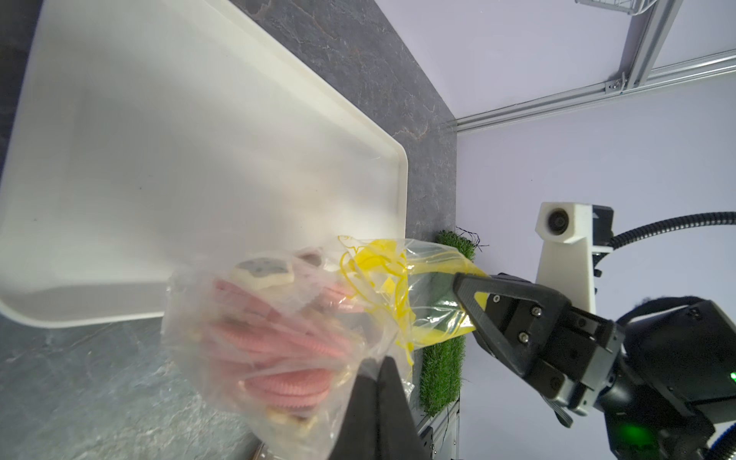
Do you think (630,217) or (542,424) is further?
(542,424)

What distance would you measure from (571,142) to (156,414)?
34.39 inches

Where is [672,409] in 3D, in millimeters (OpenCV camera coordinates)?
(227, 129, 194)

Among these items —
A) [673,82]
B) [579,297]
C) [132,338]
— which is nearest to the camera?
[132,338]

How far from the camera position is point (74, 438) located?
0.495ft

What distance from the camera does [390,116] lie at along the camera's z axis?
1.482 ft

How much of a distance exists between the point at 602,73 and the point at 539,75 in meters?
0.133

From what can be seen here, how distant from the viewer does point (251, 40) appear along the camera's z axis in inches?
9.29

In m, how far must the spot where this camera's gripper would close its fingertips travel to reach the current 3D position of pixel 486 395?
0.793

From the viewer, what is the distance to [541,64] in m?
0.568

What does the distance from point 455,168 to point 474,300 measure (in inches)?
24.70

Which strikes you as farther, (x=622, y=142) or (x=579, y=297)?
(x=622, y=142)

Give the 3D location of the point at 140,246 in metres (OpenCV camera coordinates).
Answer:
(-0.154, 0.012, 0.173)

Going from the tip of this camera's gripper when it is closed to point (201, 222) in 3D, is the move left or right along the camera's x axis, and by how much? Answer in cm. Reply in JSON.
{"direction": "left", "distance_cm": 13.3}

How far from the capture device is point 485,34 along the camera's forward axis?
498 millimetres

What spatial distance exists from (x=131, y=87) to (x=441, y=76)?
1.962 ft

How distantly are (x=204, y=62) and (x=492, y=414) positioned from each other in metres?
0.905

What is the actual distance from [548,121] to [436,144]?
327 millimetres

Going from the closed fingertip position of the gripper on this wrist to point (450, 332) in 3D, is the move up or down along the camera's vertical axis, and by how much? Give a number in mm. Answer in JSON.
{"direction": "down", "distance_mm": 28}

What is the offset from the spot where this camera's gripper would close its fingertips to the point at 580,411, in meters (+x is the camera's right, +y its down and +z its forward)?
(0.131, 0.058, 0.066)

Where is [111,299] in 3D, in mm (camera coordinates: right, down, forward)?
(-162, 43, 162)

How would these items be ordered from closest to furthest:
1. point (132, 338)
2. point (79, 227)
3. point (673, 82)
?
point (79, 227), point (132, 338), point (673, 82)

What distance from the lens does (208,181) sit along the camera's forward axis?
0.207m

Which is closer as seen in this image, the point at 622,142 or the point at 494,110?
the point at 622,142

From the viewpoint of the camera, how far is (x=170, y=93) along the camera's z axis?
18.6cm

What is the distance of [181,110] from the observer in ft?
0.629

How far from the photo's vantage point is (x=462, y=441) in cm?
73.7
